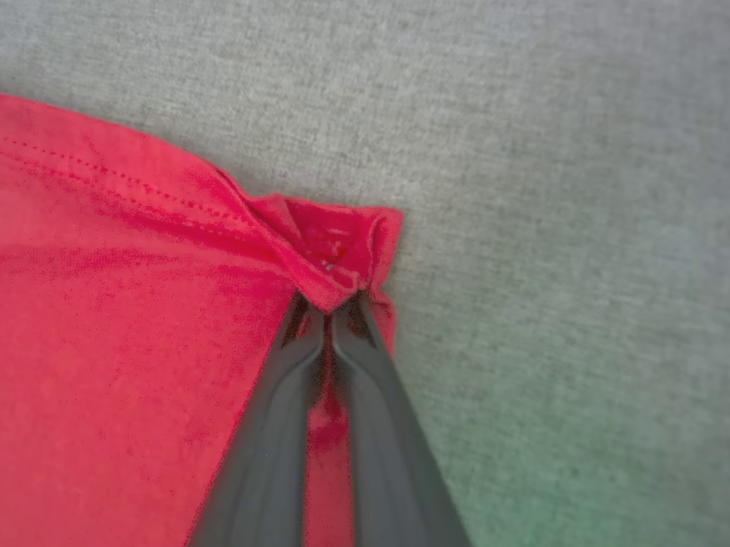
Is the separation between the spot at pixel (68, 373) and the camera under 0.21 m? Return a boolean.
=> True
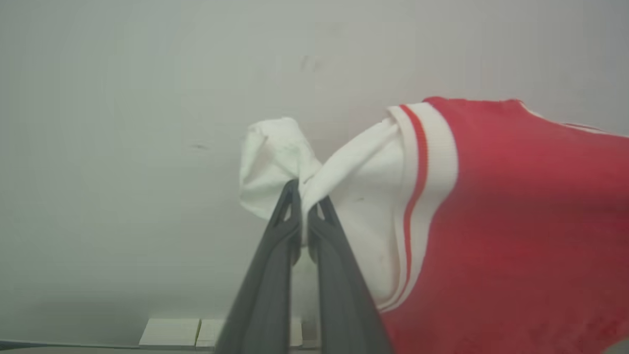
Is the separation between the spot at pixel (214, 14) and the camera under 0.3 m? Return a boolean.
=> True
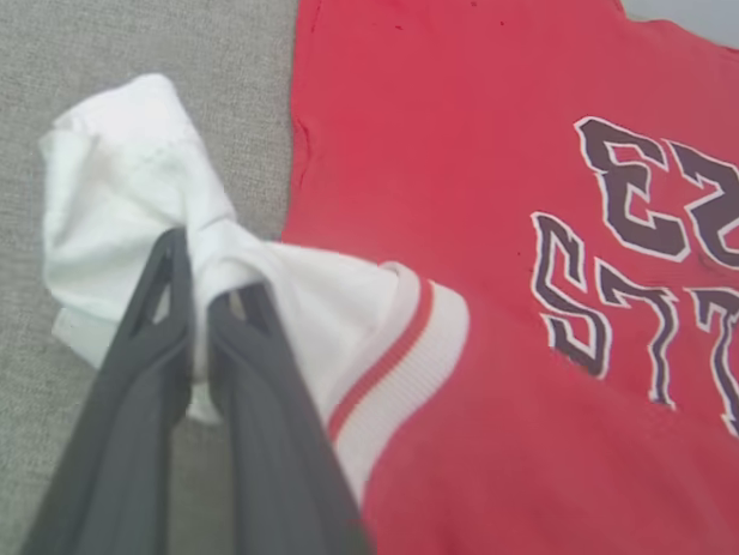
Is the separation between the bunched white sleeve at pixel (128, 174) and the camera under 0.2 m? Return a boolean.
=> True
